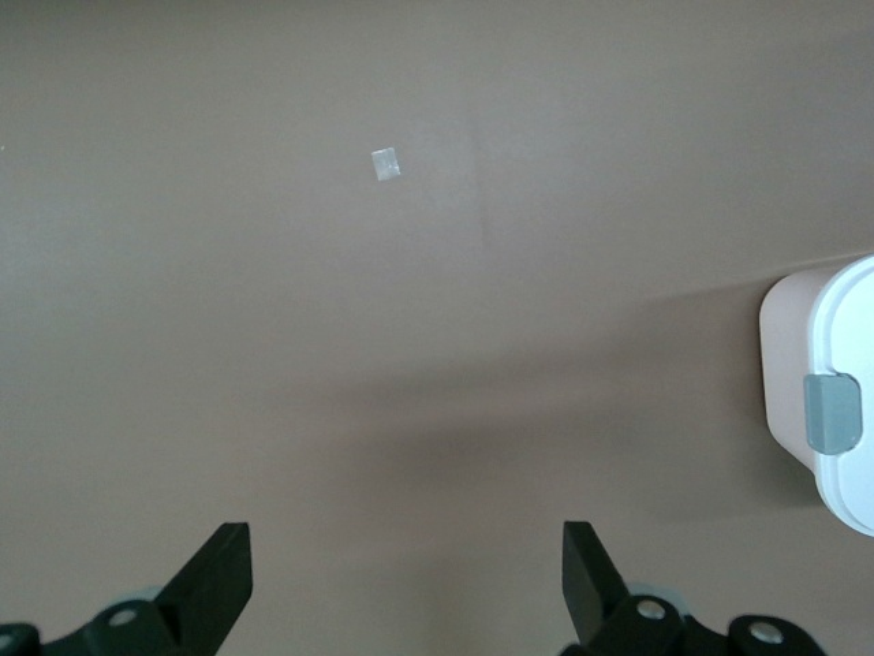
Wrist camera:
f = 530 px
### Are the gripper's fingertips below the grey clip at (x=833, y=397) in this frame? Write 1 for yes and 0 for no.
1.

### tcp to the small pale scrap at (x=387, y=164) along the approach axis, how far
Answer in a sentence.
Along the tool axis, the small pale scrap at (x=387, y=164) sits beyond the tool tip by 39.1 centimetres.

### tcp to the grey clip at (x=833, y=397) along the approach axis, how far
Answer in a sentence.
Along the tool axis, the grey clip at (x=833, y=397) sits beyond the tool tip by 24.1 centimetres.

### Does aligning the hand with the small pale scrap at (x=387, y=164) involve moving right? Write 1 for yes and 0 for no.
0

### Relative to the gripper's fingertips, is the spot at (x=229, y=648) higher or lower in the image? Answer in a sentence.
The spot at (x=229, y=648) is lower in the image.

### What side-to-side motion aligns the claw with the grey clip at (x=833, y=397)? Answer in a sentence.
Lining my fingers up with the grey clip at (x=833, y=397) takes a sideways move of 31.3 centimetres right.

